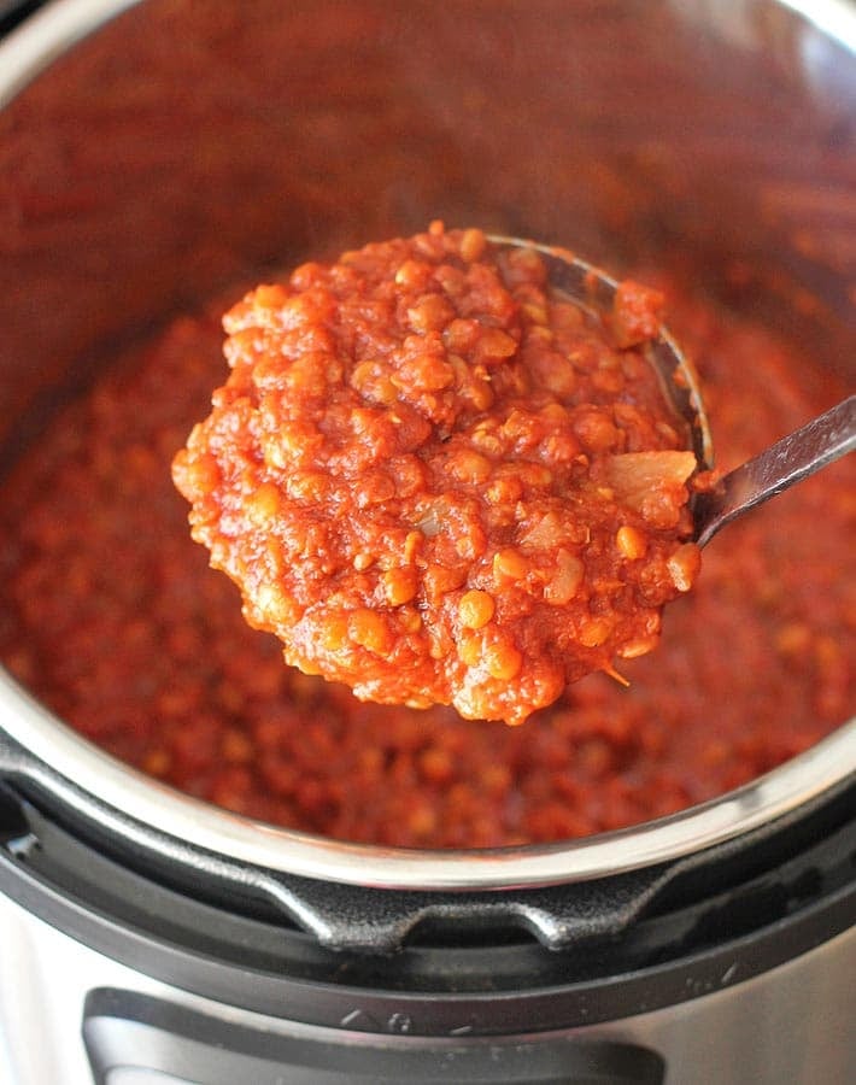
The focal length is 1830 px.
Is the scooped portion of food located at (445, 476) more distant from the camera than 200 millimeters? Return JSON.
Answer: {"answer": true}
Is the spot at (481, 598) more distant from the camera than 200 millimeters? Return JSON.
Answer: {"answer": true}
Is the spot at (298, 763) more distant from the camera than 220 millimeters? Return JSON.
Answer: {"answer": true}
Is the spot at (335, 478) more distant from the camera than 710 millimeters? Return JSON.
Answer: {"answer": false}
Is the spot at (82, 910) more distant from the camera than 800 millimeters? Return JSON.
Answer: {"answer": false}
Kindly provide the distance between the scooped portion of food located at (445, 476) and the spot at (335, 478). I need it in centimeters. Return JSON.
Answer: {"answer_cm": 2.0}
